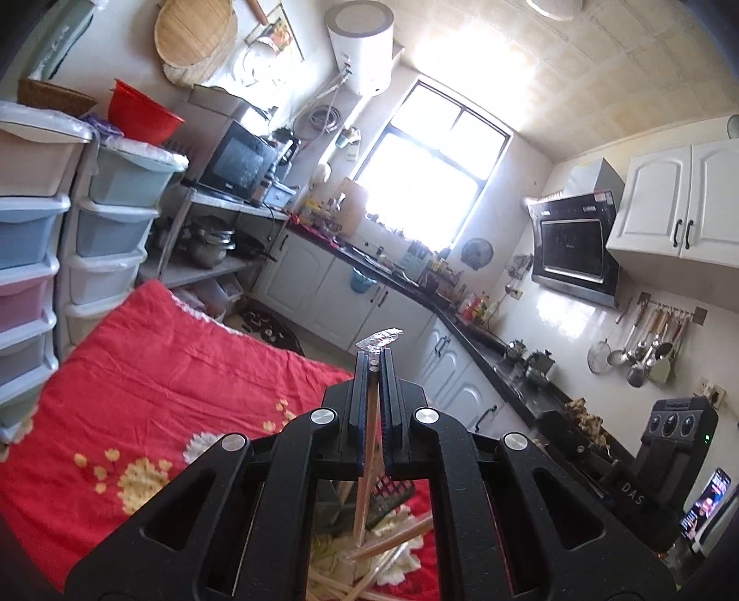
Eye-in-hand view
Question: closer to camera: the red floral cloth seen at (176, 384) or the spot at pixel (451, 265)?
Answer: That's the red floral cloth seen at (176, 384).

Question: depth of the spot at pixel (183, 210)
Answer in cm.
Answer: Looks like 76.3 cm.

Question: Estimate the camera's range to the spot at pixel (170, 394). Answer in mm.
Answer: That's 335 mm.

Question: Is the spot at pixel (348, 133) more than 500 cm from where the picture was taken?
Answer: No.

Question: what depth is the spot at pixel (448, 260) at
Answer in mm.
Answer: Somewhere near 2505 mm.

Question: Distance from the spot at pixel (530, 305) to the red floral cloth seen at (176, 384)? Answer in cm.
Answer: About 210.9 cm apart.

